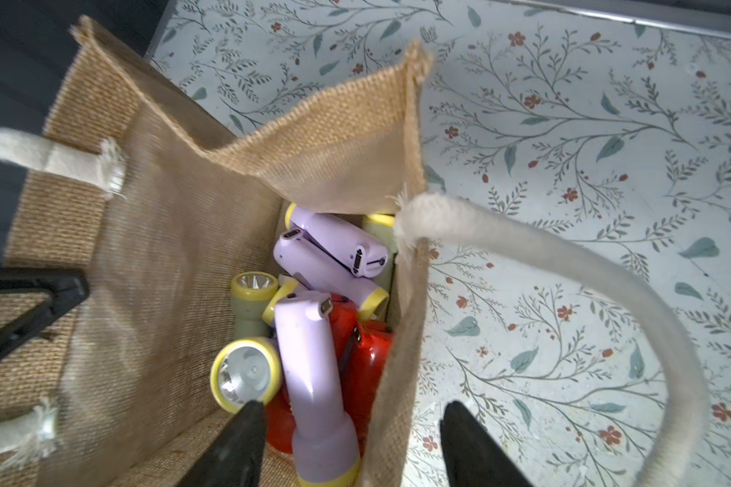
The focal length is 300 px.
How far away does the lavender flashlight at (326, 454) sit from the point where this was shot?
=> 205 millimetres from the camera.
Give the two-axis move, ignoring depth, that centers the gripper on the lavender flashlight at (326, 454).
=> Slide 22 millimetres left and 121 millimetres down.
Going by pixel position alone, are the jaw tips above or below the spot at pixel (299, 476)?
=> The jaw tips appear above the spot at pixel (299, 476) in the frame.
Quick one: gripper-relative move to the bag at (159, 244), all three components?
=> Head 132 millimetres left, 1 millimetre up and 115 millimetres forward.
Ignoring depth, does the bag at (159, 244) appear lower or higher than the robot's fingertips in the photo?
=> The bag at (159, 244) is higher in the photo.
